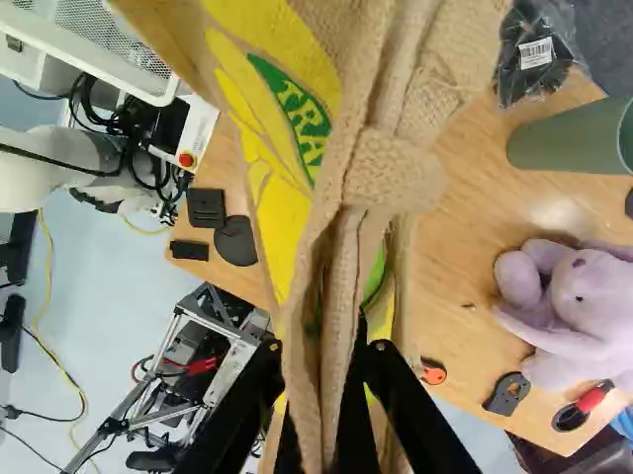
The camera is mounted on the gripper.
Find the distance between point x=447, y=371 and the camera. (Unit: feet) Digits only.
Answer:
1.6
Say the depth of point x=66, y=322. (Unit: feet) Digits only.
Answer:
4.2
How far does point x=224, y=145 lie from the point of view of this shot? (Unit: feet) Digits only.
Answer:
1.2
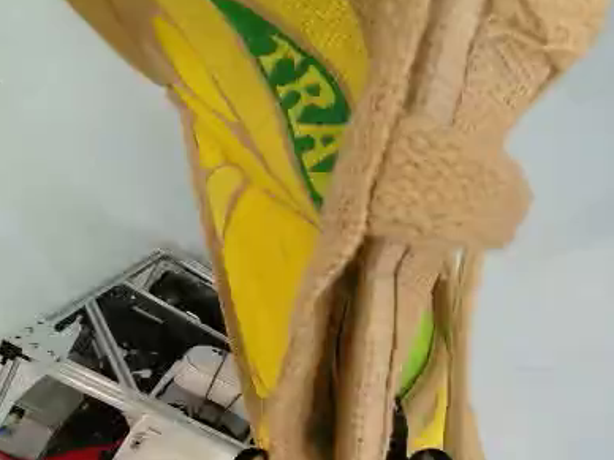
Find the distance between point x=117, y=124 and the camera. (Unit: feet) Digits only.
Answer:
3.2
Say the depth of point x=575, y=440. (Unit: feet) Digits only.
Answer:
3.5
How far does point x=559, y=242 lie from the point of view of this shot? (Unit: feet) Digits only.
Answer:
3.2
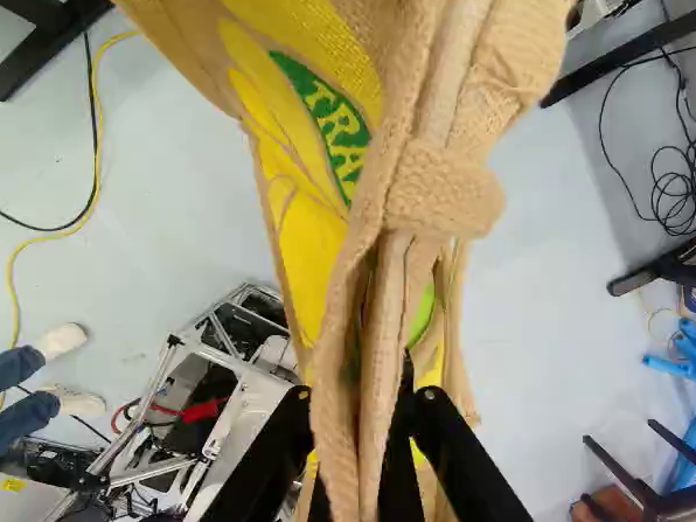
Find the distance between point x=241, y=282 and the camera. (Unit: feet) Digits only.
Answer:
3.9
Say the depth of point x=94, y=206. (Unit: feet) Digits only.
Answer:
3.7
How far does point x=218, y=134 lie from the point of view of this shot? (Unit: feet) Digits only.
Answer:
3.5
